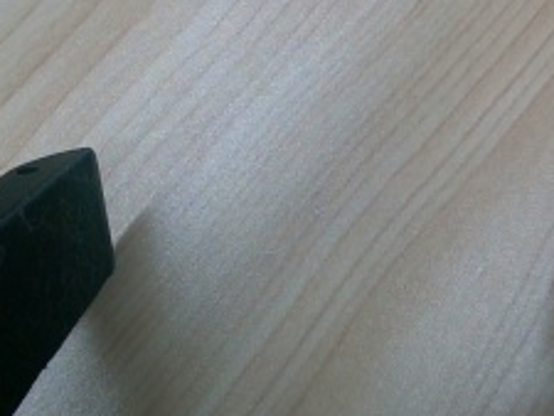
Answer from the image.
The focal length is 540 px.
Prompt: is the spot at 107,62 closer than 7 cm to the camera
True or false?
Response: False.

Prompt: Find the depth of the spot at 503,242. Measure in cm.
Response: 9.5 cm.

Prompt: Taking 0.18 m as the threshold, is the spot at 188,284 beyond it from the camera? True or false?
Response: False.

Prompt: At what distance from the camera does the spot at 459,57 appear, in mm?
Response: 108 mm.

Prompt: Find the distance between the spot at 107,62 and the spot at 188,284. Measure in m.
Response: 0.051 m.

